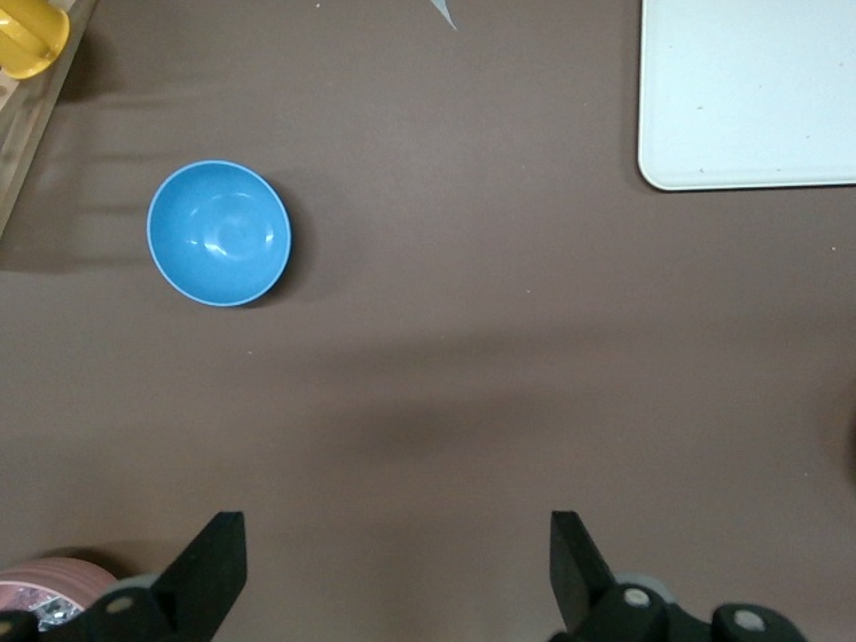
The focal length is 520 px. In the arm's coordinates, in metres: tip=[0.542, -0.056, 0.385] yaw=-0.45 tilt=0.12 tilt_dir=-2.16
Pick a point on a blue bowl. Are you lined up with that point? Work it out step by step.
Blue bowl: pixel (218, 221)
Spot straight below the gripper: (428, 310)
Error right in the image ~ -0.208 m
Error up in the image ~ 0.095 m
Image right, in the arm's axes = (cos(yaw), sin(yaw)) = (cos(-0.45), sin(-0.45)) = (0.900, -0.435)
Image up, in the arm's axes = (-sin(yaw), cos(yaw)) = (0.435, 0.900)
Move = error right * image right + error up * image up = -0.208 * (0.900, -0.435) + 0.095 * (0.435, 0.900) = (-0.146, 0.176) m
Target = tip + move = (0.542, -0.056) + (-0.146, 0.176) = (0.396, 0.120) m
Length of the move = sqrt((-0.146)**2 + 0.176**2) = 0.229 m
Lined up (within 0.02 m)? 0.229 >= 0.02, so no
